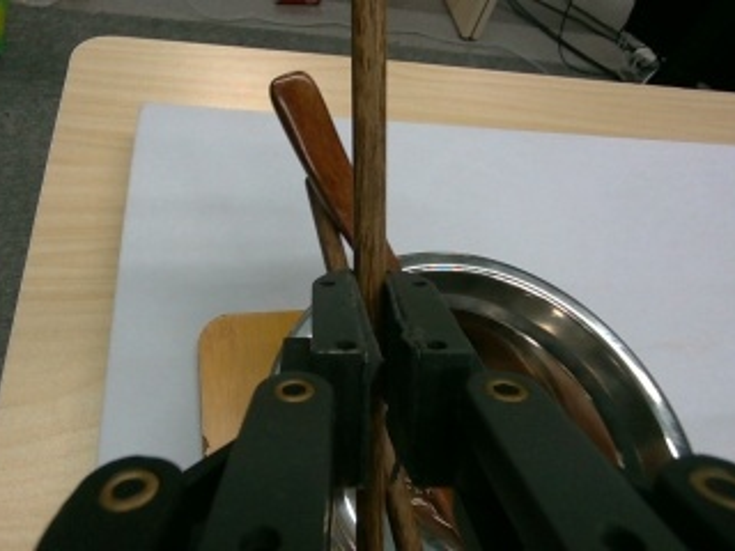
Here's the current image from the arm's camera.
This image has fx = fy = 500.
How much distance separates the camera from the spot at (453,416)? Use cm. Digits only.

8.1

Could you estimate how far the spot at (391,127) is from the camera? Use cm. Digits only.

29.2

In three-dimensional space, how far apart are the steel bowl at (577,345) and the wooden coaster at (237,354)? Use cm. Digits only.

12.6

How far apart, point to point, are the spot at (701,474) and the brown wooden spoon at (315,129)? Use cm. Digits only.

13.3

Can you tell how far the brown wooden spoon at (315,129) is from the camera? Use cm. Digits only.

15.9

